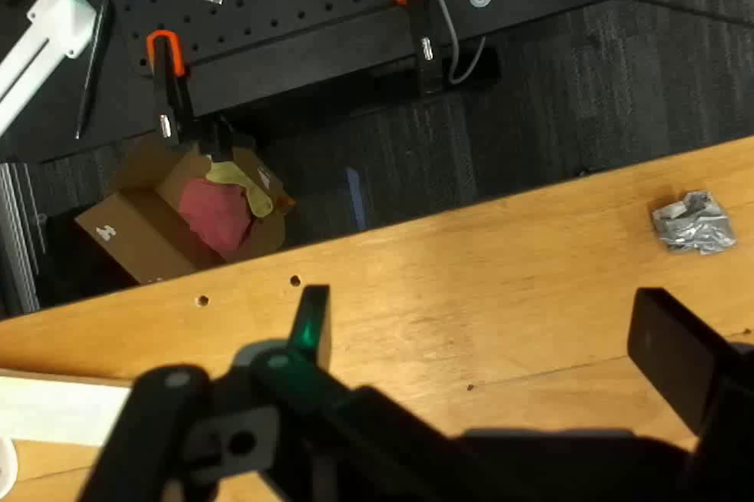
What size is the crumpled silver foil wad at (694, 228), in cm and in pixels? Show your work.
Actual size ≈ 4.6 cm
Endpoints: (679, 200), (708, 254)
Apparent size = sqrt((708 - 679)^2 + (254 - 200)^2) = 61 px
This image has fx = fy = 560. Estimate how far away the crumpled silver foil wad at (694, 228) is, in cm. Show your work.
Distance from the camera = focal length * actual size / apparent size = 560 * 4.6 / 61 = 42.2 cm
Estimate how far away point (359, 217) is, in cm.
127.5
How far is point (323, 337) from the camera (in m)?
0.130
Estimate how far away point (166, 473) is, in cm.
8.4
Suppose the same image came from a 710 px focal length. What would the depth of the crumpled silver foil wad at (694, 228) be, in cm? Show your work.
Distance from the camera = focal length * actual size / apparent size = 710 * 4.6 / 61 = 53.5 cm
